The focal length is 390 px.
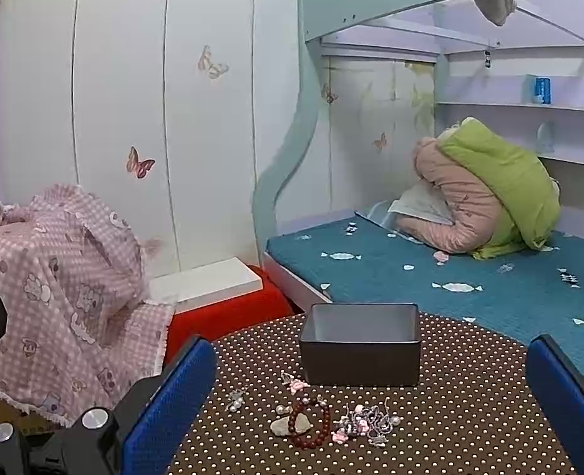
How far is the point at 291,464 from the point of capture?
34.4 cm

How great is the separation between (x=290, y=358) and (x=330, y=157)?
1491 millimetres

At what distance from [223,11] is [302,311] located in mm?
1358

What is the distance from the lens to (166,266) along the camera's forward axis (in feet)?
5.472

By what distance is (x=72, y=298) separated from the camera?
880 millimetres

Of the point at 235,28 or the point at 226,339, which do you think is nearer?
the point at 226,339

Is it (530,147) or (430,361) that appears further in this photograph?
(530,147)

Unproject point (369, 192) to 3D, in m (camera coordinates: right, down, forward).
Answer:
(0.412, -0.242, 2.036)

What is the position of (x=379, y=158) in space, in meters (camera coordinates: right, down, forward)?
(0.465, -0.429, 2.009)

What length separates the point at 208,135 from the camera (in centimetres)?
160.7

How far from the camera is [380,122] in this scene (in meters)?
1.957

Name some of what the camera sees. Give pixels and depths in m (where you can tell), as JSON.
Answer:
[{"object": "open dark grey box", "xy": [361, 346], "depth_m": 0.426}, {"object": "bunk bed", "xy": [557, 298], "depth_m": 1.029}, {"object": "dark red bead bracelet", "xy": [306, 424]}]

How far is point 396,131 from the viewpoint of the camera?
6.612ft

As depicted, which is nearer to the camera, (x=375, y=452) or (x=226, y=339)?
(x=375, y=452)

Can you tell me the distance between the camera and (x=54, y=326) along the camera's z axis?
75.8 cm

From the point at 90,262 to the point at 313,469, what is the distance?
36.62 inches

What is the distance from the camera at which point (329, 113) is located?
1.821 metres

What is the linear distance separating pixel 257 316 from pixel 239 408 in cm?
108.9
